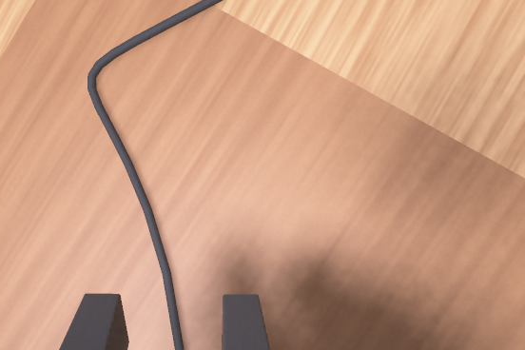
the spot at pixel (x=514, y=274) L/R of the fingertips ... right
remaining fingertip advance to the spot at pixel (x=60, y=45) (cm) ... 14.5
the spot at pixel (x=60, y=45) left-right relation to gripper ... left
